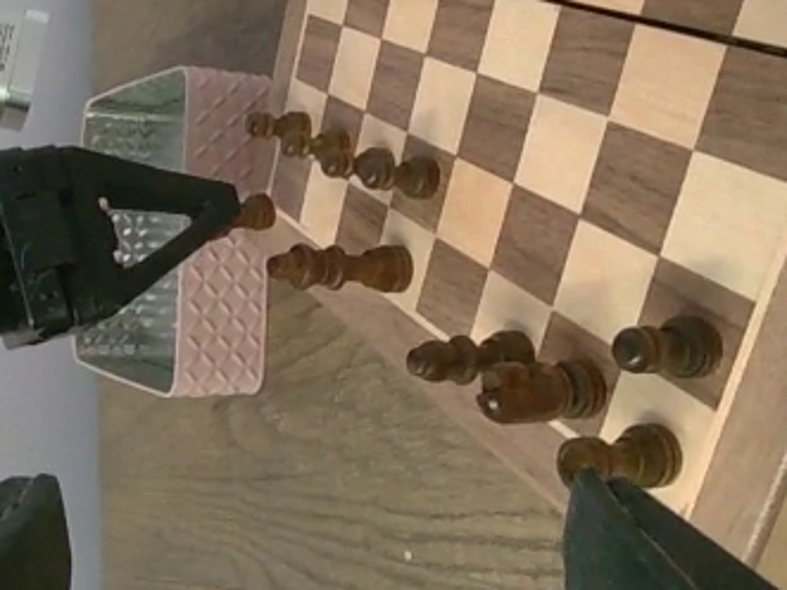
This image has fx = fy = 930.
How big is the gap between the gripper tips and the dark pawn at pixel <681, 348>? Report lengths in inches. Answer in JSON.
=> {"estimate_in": 6.4}
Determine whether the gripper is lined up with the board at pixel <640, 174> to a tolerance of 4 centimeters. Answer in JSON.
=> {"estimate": false}
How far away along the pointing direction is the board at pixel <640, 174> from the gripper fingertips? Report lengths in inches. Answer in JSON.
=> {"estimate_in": 6.5}
